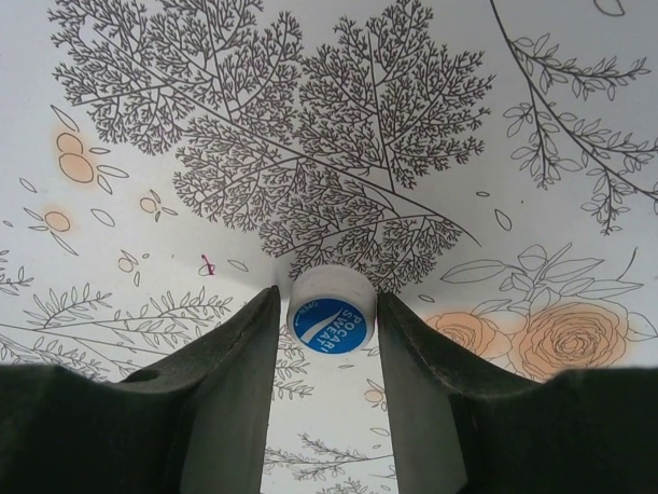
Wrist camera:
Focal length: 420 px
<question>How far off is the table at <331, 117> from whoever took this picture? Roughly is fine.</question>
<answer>It's 5 in away.</answer>
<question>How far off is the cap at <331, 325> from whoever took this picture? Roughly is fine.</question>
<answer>It's 5 in away.</answer>
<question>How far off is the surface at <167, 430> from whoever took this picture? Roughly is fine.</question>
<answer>It's 2 in away.</answer>
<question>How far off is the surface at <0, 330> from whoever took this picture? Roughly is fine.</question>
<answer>It's 7 in away.</answer>
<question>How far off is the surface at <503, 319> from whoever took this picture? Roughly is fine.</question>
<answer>It's 6 in away.</answer>
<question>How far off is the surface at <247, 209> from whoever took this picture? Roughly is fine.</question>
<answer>It's 5 in away.</answer>
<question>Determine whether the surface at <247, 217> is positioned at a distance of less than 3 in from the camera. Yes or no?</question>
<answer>No.</answer>
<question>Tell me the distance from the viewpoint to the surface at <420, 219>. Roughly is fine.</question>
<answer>5 in, roughly.</answer>
